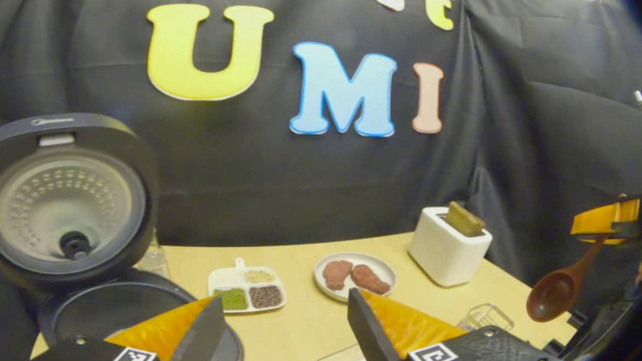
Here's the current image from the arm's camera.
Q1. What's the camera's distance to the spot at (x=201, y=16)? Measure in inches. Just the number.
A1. 22.3

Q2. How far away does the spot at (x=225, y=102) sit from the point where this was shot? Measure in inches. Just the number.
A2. 26.4

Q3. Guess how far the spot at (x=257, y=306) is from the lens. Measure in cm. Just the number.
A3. 49.9

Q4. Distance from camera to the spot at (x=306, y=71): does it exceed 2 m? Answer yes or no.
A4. no

